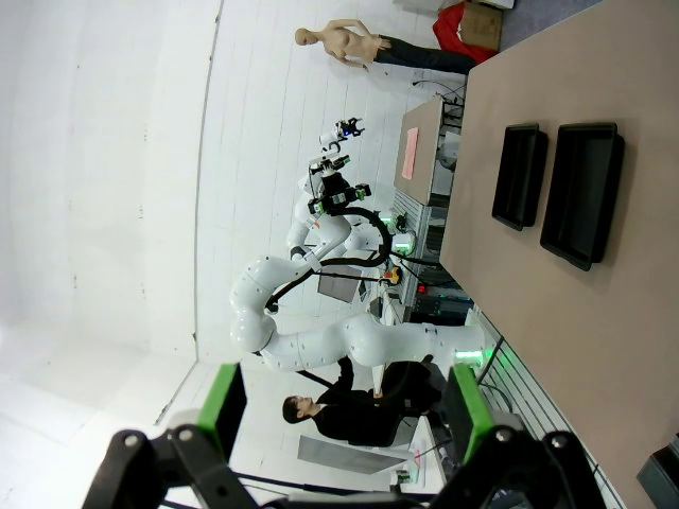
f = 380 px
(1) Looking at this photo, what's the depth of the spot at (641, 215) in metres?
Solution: 0.34 m
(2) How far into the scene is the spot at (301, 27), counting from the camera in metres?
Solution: 3.08 m
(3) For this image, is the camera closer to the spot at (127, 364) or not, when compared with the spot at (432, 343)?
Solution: no
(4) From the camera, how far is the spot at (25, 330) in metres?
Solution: 3.30 m
